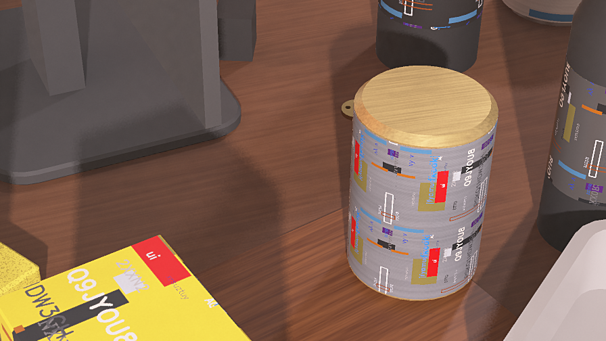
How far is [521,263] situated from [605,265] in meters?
0.051

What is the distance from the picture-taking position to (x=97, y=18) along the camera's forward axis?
0.829 meters

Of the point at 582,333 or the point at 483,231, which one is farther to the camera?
the point at 483,231

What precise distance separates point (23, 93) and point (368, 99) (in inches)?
11.59

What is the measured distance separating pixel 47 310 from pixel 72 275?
1.8 cm

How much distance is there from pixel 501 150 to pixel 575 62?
15.0 centimetres

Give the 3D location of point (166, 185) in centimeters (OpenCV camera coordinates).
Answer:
(-8.6, 0.9, 67.8)

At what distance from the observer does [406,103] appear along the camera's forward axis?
0.551 m

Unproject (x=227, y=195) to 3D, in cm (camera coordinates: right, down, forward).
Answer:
(-4.7, 1.6, 67.0)

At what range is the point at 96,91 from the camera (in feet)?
2.450

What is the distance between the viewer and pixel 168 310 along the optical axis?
35.6cm

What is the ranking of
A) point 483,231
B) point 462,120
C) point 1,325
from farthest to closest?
1. point 483,231
2. point 462,120
3. point 1,325

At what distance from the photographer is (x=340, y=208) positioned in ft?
2.169

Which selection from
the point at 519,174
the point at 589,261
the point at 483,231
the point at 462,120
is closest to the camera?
the point at 462,120

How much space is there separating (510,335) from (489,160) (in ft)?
0.314

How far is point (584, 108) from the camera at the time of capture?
0.574 m

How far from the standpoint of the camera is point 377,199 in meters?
0.559

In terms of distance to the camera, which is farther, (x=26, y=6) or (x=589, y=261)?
(x=26, y=6)

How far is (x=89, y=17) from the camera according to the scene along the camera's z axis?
2.726 ft

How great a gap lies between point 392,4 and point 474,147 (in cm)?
25.2

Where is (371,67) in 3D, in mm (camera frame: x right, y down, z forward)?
(50, -75, 794)

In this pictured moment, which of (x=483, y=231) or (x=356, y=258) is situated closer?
(x=356, y=258)

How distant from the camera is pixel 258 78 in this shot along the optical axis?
2.561 ft
